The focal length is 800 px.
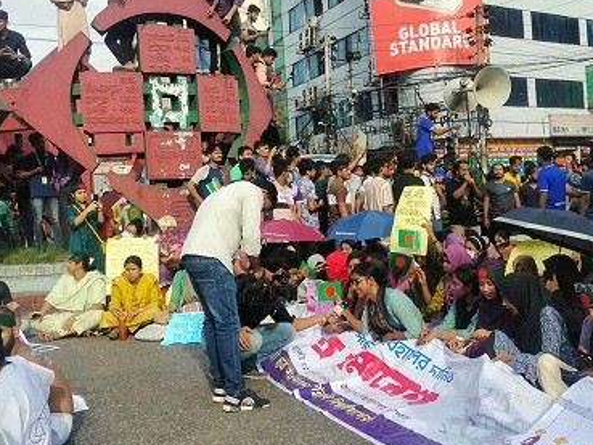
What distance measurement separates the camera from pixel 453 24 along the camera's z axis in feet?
100

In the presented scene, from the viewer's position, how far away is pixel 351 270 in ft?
24.3

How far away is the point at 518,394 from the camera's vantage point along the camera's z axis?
502 cm

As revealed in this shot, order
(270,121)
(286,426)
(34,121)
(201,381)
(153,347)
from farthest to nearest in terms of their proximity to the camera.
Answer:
1. (270,121)
2. (34,121)
3. (153,347)
4. (201,381)
5. (286,426)

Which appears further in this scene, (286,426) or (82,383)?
(82,383)

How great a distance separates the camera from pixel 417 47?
30.8 meters

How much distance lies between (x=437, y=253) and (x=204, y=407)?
141 inches

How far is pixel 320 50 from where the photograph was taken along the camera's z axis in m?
38.8

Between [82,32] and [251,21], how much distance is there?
11.9 ft

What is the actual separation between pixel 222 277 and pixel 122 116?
25.1 ft

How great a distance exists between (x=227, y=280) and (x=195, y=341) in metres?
3.27

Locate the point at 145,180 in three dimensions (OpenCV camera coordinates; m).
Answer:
(-2.44, -0.68, 13.13)

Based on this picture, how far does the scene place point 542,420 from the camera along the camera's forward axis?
15.1 ft

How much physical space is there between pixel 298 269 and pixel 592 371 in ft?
20.4

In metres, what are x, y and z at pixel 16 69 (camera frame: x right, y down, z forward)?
(-4.72, -2.58, 13.77)

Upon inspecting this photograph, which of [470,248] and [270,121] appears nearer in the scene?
[470,248]

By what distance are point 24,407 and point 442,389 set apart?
293 centimetres

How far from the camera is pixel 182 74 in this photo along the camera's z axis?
13.3 m

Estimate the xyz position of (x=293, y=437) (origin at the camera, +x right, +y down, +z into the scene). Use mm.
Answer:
(-19, 1370, 5131)

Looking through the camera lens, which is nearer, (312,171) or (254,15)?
(312,171)

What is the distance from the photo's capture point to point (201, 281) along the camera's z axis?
5865 mm

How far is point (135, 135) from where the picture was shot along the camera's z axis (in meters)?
13.0

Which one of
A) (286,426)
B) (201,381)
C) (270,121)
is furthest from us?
(270,121)
